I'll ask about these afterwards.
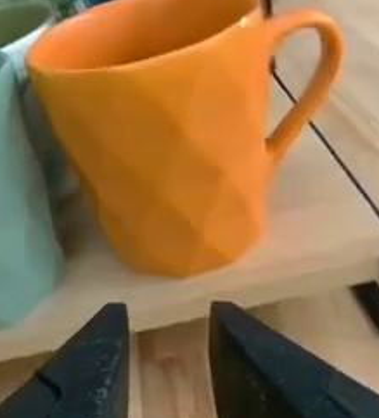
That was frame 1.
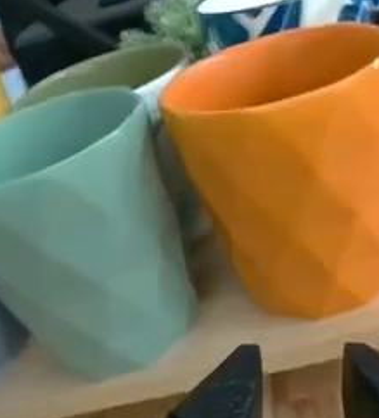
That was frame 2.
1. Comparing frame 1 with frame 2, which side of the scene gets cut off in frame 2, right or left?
right
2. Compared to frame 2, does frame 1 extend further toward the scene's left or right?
right
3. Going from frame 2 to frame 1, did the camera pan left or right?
right
